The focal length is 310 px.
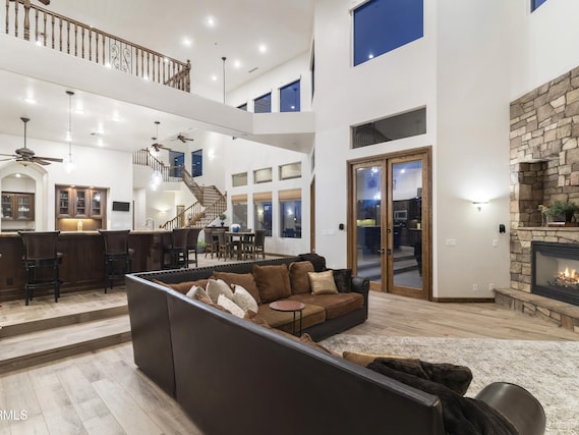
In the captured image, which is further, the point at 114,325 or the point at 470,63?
the point at 470,63

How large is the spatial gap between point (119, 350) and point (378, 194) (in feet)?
16.5

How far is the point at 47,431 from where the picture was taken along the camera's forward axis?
2123 mm

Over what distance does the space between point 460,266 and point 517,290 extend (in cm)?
95

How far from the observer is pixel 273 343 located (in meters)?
1.45

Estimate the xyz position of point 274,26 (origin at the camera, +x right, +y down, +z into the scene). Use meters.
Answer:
(-0.43, -5.19, 8.52)

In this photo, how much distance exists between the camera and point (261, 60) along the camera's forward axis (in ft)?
34.1

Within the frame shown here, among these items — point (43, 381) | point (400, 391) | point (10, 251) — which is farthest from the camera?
point (10, 251)

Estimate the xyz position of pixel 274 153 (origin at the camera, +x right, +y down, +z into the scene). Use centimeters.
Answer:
(-58, -237, 1156)

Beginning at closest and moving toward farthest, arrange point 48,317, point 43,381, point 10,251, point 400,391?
1. point 400,391
2. point 43,381
3. point 48,317
4. point 10,251

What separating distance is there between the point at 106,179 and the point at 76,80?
527 centimetres

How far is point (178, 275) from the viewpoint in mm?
3433

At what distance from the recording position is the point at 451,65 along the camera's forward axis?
5.56 m

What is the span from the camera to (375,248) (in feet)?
20.8

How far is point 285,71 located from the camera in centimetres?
1081

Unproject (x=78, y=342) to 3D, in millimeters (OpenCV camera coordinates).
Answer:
(-2333, 1384, 3388)

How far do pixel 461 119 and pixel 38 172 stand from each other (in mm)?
10749

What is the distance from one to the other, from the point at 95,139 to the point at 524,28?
32.1 ft

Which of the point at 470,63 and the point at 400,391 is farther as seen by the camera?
the point at 470,63

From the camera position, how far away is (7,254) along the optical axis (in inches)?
186

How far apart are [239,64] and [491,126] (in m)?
7.99

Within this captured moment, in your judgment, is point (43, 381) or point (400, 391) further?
point (43, 381)

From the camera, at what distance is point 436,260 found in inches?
219
